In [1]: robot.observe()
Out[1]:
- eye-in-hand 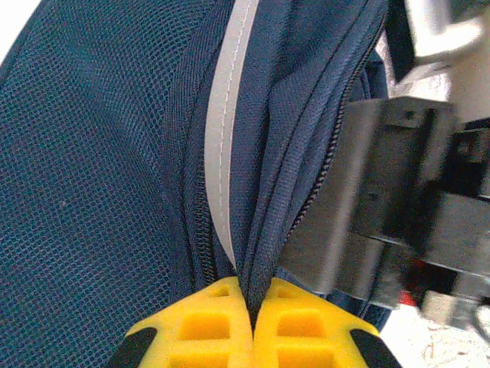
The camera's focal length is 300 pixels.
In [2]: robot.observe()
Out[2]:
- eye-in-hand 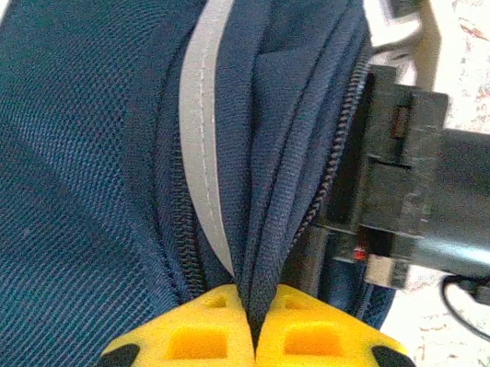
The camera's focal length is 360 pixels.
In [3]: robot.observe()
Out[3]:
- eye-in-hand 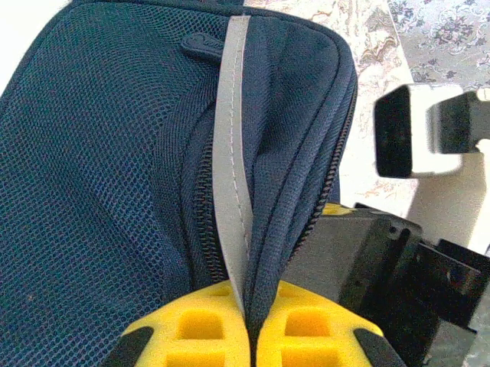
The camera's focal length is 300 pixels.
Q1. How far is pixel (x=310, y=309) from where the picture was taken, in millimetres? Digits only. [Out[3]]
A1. 71

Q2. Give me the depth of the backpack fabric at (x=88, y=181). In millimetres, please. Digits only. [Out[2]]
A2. 128

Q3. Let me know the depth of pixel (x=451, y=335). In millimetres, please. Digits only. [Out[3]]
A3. 103

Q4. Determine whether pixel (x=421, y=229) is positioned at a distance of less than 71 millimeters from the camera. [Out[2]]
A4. No.

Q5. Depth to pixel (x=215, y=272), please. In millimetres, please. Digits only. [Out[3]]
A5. 102

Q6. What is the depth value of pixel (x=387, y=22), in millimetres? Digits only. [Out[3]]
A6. 405

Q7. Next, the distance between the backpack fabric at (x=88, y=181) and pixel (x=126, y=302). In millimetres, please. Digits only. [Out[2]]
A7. 44

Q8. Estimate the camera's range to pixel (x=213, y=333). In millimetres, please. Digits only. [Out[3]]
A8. 71

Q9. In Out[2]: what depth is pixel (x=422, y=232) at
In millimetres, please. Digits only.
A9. 103

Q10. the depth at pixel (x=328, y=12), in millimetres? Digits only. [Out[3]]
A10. 353

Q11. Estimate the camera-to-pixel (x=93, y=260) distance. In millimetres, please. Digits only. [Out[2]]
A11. 125

